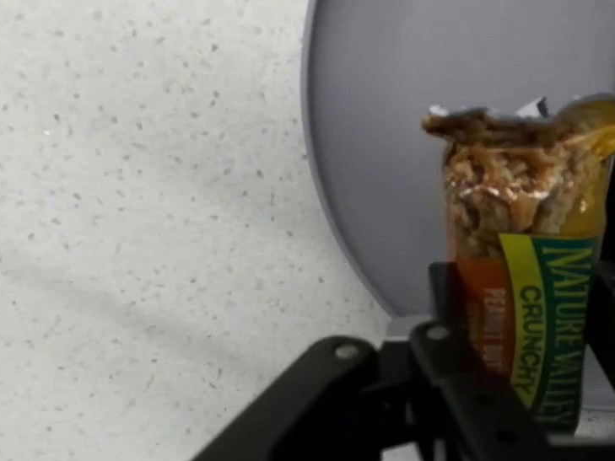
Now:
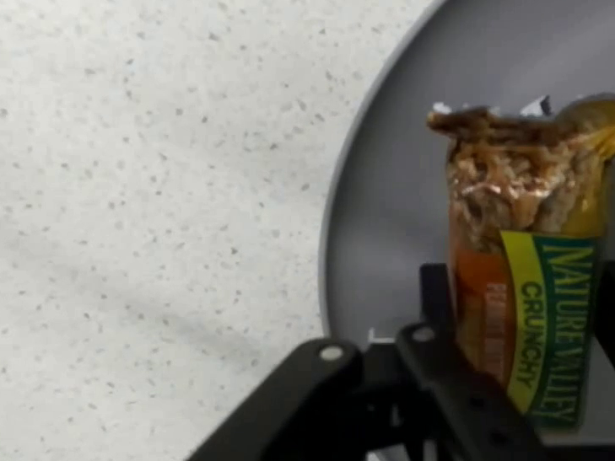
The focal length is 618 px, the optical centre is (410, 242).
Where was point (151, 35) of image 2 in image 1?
out of view
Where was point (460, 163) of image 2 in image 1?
moved
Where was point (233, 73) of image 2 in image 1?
out of view
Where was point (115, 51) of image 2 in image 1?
out of view
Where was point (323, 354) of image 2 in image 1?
on the gripper
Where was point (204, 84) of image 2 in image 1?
out of view
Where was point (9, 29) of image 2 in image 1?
out of view
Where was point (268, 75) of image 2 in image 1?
out of view
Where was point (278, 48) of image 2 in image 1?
out of view
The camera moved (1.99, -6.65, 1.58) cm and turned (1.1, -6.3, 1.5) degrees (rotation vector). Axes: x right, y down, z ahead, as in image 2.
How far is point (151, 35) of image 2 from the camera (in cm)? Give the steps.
Match in image 1: out of view, so can't triangulate
Estimated depth ≈ 19.5 cm
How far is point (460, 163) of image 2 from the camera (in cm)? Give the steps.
Match in image 1: it moved, so can't triangulate
Estimated depth ≈ 14.7 cm
